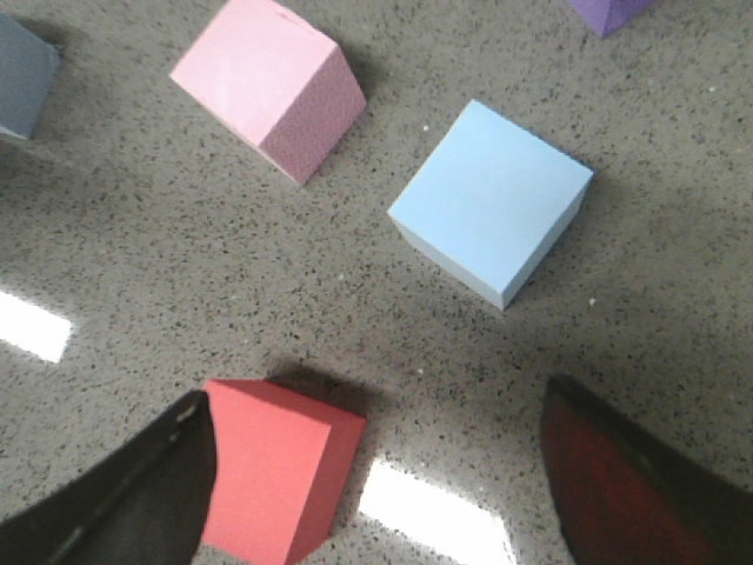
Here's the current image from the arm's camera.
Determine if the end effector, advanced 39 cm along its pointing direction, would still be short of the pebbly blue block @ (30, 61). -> No
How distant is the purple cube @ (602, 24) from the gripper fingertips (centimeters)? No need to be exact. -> 25 cm
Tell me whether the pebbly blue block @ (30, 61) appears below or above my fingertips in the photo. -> Above
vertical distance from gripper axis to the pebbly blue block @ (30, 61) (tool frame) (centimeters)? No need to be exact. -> Up 6 cm
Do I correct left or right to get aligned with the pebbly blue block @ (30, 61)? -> Left
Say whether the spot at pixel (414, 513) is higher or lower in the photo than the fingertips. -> Lower
